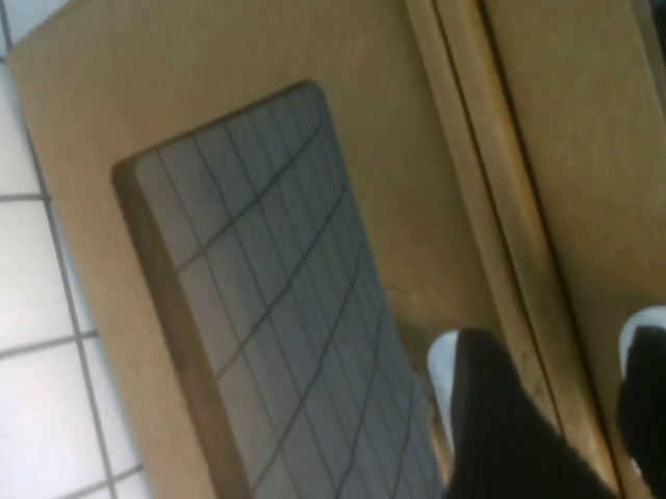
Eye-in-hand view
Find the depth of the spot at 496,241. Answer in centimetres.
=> Somewhere near 12.8 centimetres.
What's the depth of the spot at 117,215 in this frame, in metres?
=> It's roughly 0.189 metres from the lens.
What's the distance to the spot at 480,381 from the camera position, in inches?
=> I'd say 3.1 inches.
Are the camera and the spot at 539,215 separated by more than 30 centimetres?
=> No
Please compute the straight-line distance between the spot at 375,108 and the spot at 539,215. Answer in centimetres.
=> About 4.2 centimetres apart.
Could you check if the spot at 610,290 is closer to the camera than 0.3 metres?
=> Yes
